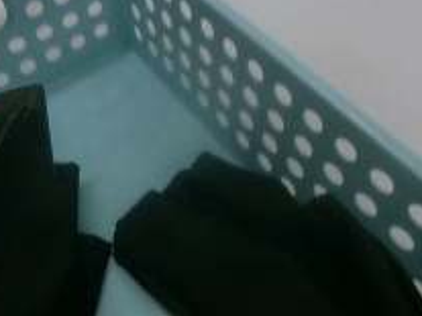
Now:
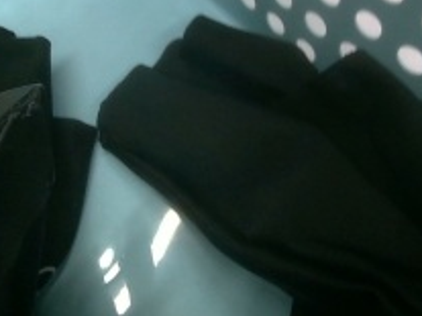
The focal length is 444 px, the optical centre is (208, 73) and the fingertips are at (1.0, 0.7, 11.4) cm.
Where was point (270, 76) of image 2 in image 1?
[258, 207]
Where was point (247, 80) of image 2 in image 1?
[240, 211]
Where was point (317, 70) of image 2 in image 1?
[297, 204]
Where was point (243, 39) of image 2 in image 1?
[238, 174]
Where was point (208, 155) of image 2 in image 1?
[206, 275]
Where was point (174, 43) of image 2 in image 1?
[181, 173]
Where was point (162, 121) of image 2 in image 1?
[169, 243]
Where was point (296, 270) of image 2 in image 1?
out of view
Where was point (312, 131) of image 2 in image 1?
[291, 258]
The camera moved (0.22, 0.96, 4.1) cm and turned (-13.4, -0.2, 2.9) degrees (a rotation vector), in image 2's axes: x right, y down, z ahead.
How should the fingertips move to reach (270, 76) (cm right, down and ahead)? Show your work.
Match in image 1: (258, 207)
Lens distortion: small
With the camera's turn undone = (258, 207) rotated by (13.4, 0.2, -2.9) degrees = (261, 97)
Disparity in y = 97 - 76 = 21 px
Pixels from centre = 97 - 73 = 24 px
Depth = (focal length * move down - pixels from centre * move ahead) / disparity = (444 * 0.96 - 24 * 4.1) / 21 = (426.24 - 98.4) / 21 = 327.84 / 21 = 15.6 cm
Right of the camera = (x - centre x) * depth / focal length = (270 - 208) * 15.6 / 444 = 2.2 cm
Down from the camera = (y - centre y) * depth / focal length = (76 - 73) * 15.6 / 444 = 0.1 cm
Offset = (right, down, depth) - fingertips = (2.2, 0.1, 15.6) - (1.0, 0.7, 11.4) = (1.2, -0.6, 4.2) cm
Between the fingers? no
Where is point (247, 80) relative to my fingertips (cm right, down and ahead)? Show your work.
Match in image 1: (240, 211)
Lens distortion: small
With the camera's turn undone = (240, 211) rotated by (13.4, 0.2, -2.9) degrees = (244, 101)
Disparity in y = 101 - 80 = 21 px
Pixels from centre = 101 - 73 = 28 px
Depth = (focal length * move down - pixels from centre * move ahead) / disparity = (444 * 0.96 - 28 * 4.1) / 21 = (426.24 - 114.8) / 21 = 311.44 / 21 = 14.8 cm
Right of the camera = (x - centre x) * depth / focal length = (247 - 208) * 14.8 / 444 = 1.3 cm
Down from the camera = (y - centre y) * depth / focal length = (80 - 73) * 14.8 / 444 = 0.2 cm
Offset = (right, down, depth) - fingertips = (1.3, 0.2, 14.8) - (1.0, 0.7, 11.4) = (0.3, -0.5, 3.4) cm
Between the fingers? no
